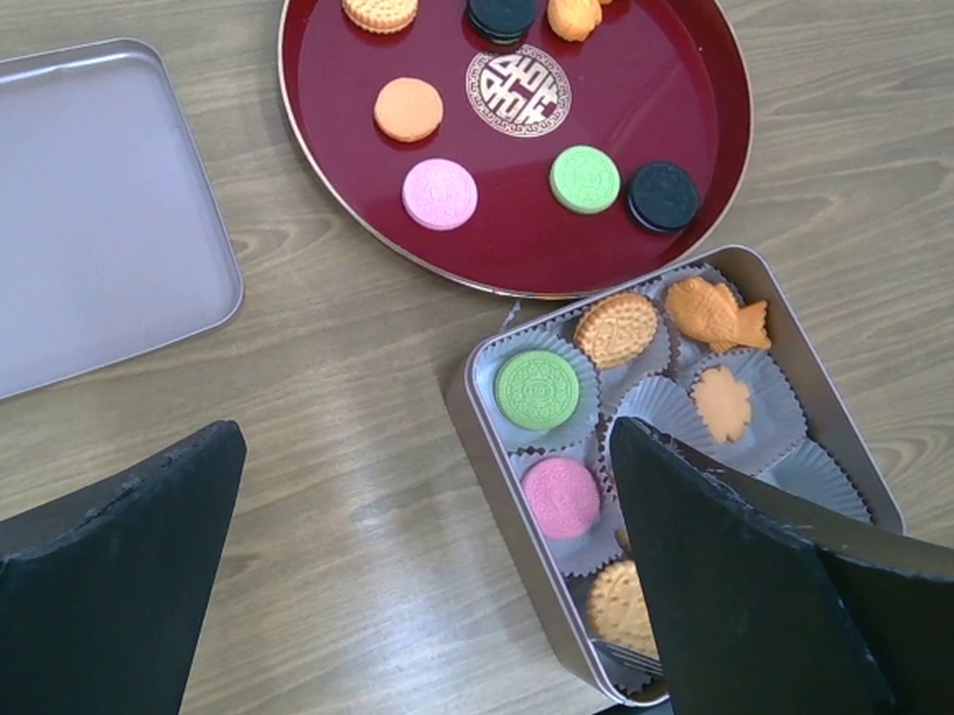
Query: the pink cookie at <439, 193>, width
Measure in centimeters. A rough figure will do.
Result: I'd say 4cm.
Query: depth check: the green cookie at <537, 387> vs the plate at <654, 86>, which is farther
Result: It would be the plate.
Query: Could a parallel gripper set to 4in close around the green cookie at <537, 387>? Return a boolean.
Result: True
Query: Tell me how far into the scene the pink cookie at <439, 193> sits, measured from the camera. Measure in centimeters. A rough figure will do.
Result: Looks like 38cm.
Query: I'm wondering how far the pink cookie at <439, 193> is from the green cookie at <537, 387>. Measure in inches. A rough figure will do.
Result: roughly 5in
